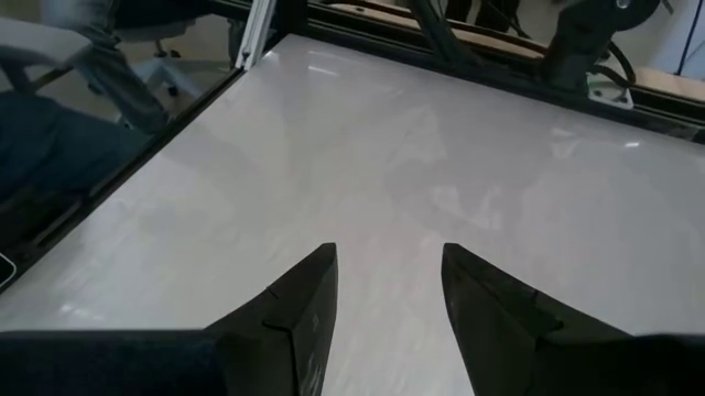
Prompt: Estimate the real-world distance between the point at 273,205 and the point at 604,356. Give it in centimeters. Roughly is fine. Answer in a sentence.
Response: Taking depth into account, the point at 273,205 and the point at 604,356 are 28 cm apart.

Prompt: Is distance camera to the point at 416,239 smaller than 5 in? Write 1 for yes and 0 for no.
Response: 0

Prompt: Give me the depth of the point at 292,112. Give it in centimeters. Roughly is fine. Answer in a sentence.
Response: The distance between the lens and the point at 292,112 is 39 cm.

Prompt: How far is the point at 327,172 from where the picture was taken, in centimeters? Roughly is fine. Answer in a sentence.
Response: In camera coordinates, the point at 327,172 has a depth of 34 cm.

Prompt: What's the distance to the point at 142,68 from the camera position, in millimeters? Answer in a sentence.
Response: The point at 142,68 has a depth from the camera of 1565 mm.

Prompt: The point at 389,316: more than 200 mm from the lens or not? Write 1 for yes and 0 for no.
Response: 1

